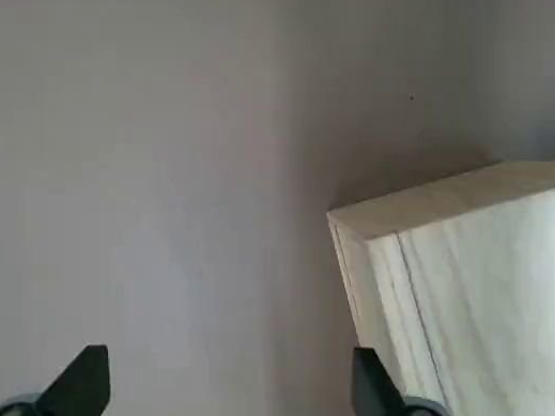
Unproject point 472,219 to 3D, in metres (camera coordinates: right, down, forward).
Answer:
(0.171, 0.010, 0.373)

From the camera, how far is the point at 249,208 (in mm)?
567

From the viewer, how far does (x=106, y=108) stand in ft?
1.793

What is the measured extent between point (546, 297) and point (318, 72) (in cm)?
36.6

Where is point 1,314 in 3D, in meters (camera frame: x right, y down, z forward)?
(-0.388, 0.150, 0.556)

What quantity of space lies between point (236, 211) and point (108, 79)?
24.5 cm

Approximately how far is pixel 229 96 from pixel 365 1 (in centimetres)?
21.5

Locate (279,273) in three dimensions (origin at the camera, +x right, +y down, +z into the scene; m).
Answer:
(0.002, 0.091, 0.577)

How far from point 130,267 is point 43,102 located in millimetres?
251

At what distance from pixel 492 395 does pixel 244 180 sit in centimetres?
36.7

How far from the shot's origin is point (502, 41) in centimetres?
56.8

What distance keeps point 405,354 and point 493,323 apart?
0.274ft

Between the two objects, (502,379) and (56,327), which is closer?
(502,379)

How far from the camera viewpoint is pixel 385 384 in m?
0.114

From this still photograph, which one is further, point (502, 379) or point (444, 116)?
point (444, 116)

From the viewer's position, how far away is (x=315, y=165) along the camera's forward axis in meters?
0.566

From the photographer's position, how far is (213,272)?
571mm

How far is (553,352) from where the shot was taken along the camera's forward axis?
386 millimetres

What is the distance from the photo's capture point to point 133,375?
1.887 ft

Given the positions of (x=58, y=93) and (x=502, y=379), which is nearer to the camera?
(x=502, y=379)

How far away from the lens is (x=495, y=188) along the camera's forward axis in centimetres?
43.8
